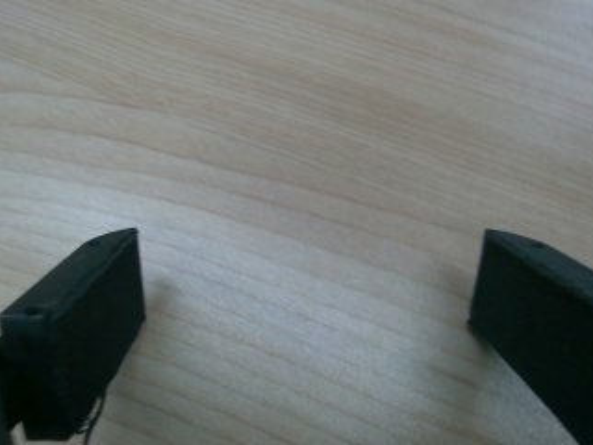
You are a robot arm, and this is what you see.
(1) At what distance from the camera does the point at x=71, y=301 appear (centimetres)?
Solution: About 5.9 centimetres.
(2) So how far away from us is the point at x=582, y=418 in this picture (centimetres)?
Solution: Roughly 6.6 centimetres.
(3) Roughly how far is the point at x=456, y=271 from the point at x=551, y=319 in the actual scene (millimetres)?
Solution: 40 millimetres or so.
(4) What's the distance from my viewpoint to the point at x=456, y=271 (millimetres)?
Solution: About 109 millimetres.
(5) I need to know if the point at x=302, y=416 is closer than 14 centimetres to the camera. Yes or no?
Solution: yes
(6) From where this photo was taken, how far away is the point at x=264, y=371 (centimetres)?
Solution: About 9.6 centimetres from the camera.
